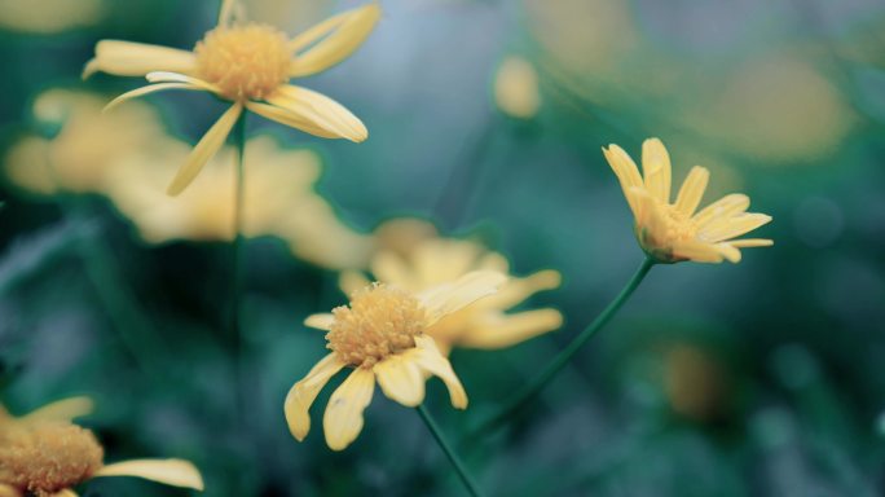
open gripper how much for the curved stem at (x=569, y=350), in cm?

0.2

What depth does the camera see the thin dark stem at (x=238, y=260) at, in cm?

22.5

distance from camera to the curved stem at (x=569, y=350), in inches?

8.0

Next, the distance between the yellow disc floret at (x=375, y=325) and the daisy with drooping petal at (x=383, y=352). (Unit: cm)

0.5

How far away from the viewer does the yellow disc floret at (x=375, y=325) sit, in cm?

20.3

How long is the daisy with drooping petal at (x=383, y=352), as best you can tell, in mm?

42

